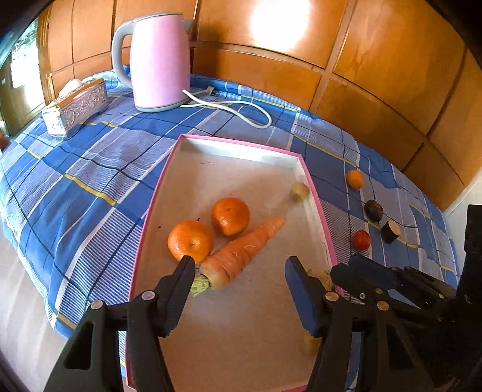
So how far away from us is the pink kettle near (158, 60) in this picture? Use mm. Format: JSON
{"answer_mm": 263}
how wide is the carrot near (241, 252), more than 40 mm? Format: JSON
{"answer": false}
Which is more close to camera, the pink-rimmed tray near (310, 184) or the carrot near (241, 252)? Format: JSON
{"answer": "carrot"}
